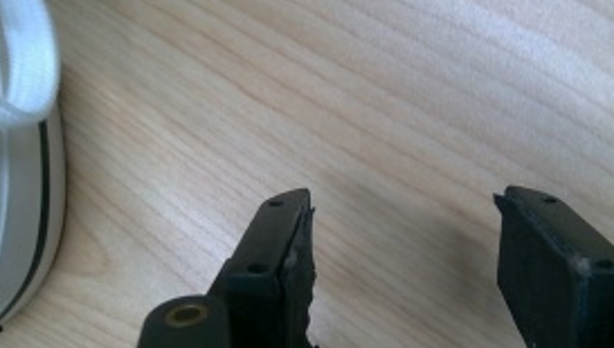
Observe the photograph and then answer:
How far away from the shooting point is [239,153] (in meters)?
0.124

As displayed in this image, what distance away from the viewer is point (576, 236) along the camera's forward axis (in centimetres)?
6.9

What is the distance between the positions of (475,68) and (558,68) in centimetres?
2.1

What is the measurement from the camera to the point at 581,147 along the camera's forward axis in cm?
11.4

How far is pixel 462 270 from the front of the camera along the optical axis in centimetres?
11.7

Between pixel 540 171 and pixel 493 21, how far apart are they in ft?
0.128

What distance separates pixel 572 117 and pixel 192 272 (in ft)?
0.334

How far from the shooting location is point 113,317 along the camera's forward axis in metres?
0.128

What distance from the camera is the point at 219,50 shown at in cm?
12.5

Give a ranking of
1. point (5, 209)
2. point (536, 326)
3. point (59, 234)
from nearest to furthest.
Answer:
1. point (536, 326)
2. point (5, 209)
3. point (59, 234)

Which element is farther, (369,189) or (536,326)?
(369,189)

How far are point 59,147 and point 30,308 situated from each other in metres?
0.042

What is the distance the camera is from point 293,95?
0.402 feet

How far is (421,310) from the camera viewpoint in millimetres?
118

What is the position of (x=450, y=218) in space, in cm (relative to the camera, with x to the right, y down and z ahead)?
(3.6, 1.1, 11.8)

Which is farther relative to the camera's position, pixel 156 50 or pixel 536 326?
pixel 156 50

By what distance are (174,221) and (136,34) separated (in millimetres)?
47

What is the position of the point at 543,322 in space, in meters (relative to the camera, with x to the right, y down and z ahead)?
(0.038, 0.024, 0.074)

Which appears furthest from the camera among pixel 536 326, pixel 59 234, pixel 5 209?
pixel 59 234

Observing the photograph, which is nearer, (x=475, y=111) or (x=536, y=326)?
(x=536, y=326)

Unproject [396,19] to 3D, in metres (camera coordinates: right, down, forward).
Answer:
(0.022, -0.038, 0.119)

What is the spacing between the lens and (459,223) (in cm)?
11.7
